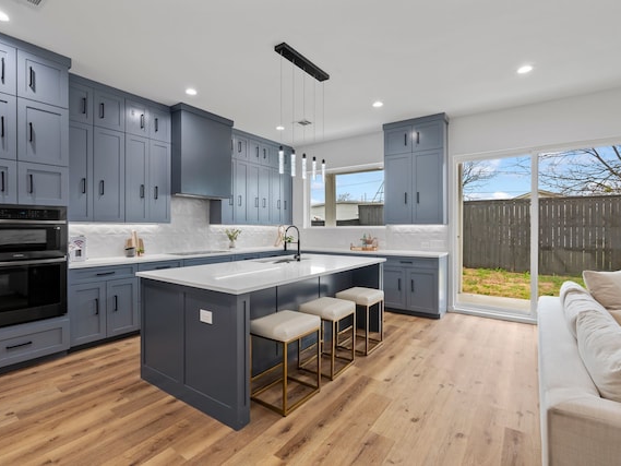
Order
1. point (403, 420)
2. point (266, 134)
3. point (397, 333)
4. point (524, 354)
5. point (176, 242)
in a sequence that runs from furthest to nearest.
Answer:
point (266, 134), point (176, 242), point (397, 333), point (524, 354), point (403, 420)

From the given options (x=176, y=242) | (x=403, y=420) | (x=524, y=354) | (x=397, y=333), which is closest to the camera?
(x=403, y=420)

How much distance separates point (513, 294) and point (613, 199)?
168 cm

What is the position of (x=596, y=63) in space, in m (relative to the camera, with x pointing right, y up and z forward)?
(2.79, 1.66, 3.35)

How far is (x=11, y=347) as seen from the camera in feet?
8.93

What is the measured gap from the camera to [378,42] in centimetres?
292

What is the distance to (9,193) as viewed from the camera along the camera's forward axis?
2.72 meters

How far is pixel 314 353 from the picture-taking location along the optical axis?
325 cm

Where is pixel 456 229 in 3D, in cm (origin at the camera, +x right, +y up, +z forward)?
(216, 5, 499)

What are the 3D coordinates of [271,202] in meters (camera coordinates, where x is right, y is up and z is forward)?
(-0.74, 0.57, 6.19)

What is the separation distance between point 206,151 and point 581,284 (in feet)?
17.1

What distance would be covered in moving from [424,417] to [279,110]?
3916 mm

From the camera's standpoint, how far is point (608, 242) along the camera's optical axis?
413 centimetres

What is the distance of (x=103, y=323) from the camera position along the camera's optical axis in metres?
3.39

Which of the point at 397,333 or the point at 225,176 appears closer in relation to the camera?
the point at 397,333

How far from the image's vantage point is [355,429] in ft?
6.76

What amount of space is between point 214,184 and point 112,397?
10.2 ft

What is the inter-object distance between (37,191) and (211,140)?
2323 mm

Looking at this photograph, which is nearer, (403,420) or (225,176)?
(403,420)

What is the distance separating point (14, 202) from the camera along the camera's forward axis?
274cm

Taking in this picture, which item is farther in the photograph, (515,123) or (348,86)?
(515,123)

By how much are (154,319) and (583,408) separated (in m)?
2.53

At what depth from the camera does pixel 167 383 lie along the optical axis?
8.02 ft
